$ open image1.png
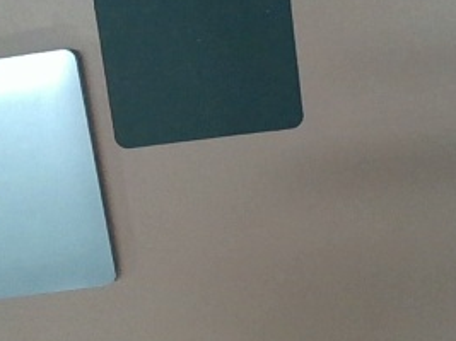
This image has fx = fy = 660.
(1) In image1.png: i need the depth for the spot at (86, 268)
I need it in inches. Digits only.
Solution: 23.6
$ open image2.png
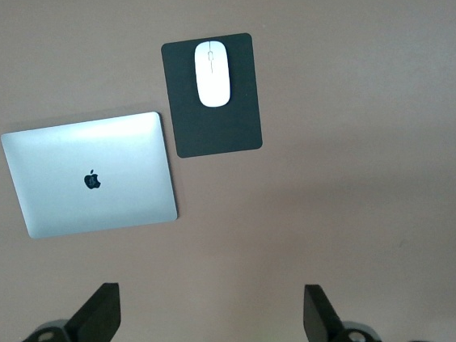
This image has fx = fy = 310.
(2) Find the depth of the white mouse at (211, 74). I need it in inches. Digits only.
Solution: 22.0
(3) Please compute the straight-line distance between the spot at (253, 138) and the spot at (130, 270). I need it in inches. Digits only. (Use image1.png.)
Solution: 6.4
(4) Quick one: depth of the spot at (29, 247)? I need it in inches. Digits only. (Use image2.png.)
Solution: 25.0
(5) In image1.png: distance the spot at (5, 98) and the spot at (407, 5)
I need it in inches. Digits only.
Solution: 13.7
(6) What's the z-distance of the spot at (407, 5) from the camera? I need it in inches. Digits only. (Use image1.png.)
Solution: 21.6
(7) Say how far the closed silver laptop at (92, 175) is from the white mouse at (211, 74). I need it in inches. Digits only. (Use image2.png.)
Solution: 11.6
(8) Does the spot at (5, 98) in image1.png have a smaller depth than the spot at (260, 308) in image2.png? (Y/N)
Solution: Y
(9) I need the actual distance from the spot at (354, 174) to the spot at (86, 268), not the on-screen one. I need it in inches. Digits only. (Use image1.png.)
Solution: 10.0
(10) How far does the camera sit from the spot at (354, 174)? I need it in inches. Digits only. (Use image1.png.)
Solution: 22.9
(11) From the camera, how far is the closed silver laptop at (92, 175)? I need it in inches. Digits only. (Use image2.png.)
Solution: 23.8
